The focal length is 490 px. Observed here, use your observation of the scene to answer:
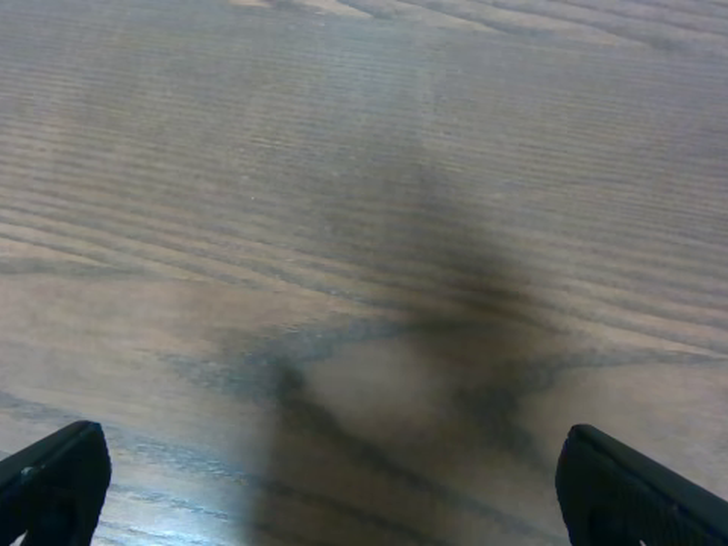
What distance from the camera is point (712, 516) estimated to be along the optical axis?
0.210 feet

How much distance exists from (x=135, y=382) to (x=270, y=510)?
0.073 meters

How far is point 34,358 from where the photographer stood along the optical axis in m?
0.193

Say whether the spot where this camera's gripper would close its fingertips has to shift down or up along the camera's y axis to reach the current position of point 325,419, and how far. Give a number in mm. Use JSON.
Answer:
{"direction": "down", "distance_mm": 23}

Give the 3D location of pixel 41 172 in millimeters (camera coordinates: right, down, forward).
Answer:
(-159, -50, 230)

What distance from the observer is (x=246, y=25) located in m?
0.278

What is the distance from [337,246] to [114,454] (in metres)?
0.123

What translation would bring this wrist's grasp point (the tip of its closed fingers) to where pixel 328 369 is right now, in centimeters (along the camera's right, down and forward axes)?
(-0.7, 0.5, 10.4)

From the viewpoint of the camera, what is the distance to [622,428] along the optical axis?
197 millimetres

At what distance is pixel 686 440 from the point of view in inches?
7.72

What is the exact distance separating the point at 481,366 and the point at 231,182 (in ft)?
0.462

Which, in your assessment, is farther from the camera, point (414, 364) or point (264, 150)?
point (264, 150)

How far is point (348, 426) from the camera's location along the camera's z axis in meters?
0.190

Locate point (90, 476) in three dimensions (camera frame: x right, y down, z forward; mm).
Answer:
(-50, 37, 86)

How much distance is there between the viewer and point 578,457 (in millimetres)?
91

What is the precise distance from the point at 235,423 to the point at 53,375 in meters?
0.078

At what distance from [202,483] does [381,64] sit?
0.735 ft

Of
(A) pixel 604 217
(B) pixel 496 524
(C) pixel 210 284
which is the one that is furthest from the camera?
(A) pixel 604 217

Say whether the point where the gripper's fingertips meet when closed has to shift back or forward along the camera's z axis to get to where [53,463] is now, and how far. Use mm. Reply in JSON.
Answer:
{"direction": "back", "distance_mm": 20}

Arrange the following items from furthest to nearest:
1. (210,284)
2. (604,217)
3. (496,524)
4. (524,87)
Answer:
(524,87) > (604,217) > (210,284) > (496,524)

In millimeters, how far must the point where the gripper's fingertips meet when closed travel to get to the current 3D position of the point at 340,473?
97

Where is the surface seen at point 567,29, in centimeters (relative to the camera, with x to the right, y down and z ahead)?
(11.6, -14.0, 29.0)

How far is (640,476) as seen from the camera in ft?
0.246

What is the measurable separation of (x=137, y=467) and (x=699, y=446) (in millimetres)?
214

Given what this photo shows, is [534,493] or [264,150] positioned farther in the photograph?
[264,150]

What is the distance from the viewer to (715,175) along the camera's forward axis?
25.1 centimetres

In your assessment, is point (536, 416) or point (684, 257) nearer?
point (536, 416)
